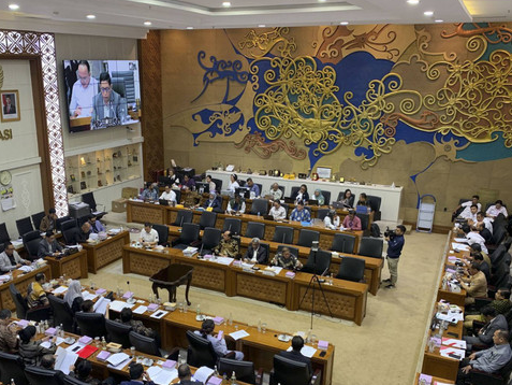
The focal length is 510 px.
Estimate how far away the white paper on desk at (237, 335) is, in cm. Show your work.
Edges: (228, 335), (249, 333)
True size ≈ 32.6 cm
Apparent size = √((249 - 228)² + (335 - 333)²) = 21 px
Distance from the camera = focal length × true size / apparent size = 510 × 32.6 / 21 = 791.7 cm
